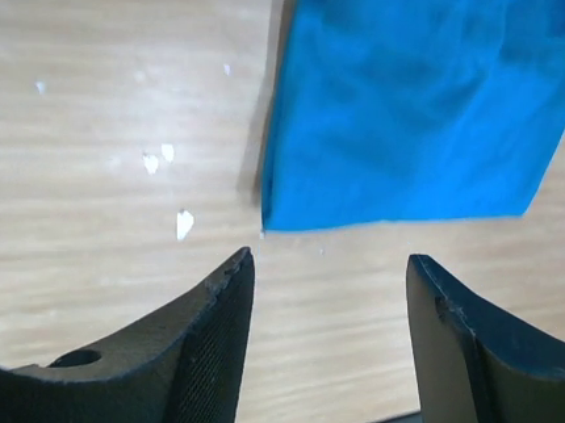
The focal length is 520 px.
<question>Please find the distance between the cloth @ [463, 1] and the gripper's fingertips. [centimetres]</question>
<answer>17.2</answer>
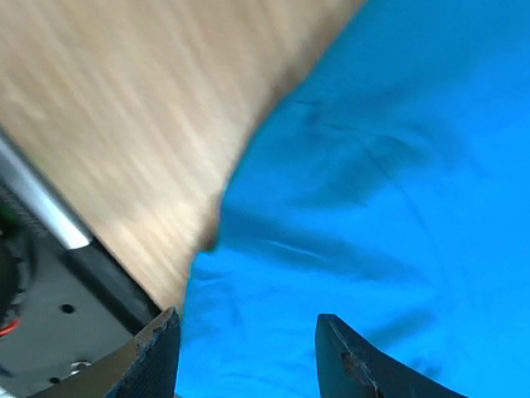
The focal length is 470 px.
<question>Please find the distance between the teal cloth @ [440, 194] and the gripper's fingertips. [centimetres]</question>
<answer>10.0</answer>
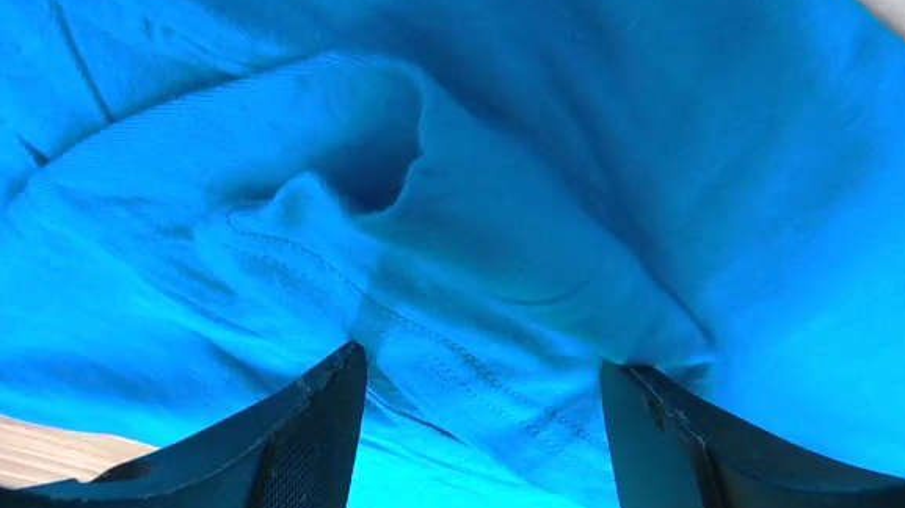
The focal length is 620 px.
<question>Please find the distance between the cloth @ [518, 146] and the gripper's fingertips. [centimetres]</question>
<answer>5.8</answer>
